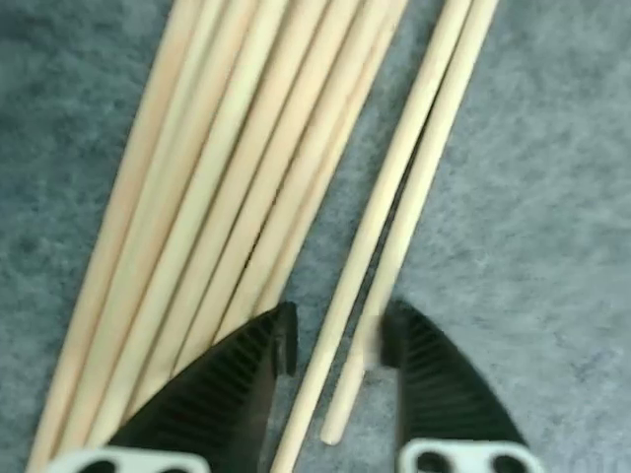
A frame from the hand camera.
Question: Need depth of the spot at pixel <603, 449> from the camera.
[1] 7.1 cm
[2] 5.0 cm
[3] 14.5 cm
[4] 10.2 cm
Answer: [3]

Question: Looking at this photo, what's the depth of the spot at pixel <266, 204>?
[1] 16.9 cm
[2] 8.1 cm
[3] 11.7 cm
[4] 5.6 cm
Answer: [3]

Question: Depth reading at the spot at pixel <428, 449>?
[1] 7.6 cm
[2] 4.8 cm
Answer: [1]

